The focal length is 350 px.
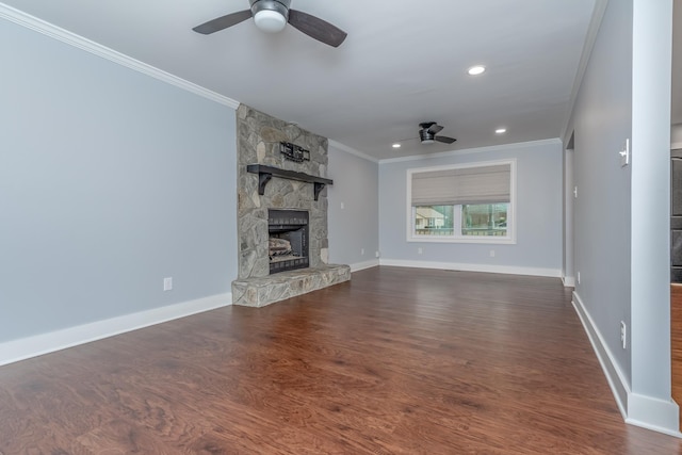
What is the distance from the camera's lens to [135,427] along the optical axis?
5.37 ft

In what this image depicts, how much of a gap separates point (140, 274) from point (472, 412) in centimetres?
286

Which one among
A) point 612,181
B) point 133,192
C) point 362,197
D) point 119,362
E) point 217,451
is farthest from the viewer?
point 362,197

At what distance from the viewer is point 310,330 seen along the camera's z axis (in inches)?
119

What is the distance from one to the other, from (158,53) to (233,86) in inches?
31.5

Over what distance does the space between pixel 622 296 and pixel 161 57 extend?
3.65 metres

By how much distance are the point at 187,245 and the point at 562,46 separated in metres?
3.76

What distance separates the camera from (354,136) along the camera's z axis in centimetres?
563

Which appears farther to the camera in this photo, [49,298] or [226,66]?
[226,66]

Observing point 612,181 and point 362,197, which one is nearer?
point 612,181

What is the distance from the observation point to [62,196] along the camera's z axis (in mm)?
2637

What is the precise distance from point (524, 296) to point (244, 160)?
12.3ft

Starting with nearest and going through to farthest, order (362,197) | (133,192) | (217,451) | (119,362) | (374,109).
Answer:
1. (217,451)
2. (119,362)
3. (133,192)
4. (374,109)
5. (362,197)

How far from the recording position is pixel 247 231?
4.25 metres

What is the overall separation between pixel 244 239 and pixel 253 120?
1450mm

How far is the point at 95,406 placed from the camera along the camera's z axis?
5.99 feet

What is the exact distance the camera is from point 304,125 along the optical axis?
4980 mm

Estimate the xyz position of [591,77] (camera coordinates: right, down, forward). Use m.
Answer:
(1.88, -1.12, 2.64)

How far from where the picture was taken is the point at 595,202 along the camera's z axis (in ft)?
8.17

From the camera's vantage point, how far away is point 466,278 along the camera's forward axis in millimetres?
5652

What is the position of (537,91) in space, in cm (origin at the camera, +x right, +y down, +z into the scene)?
(204, -142, 368)

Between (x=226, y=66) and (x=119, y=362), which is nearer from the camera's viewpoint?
(x=119, y=362)

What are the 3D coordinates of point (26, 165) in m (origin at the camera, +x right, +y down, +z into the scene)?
(-2.18, -0.43, 2.45)
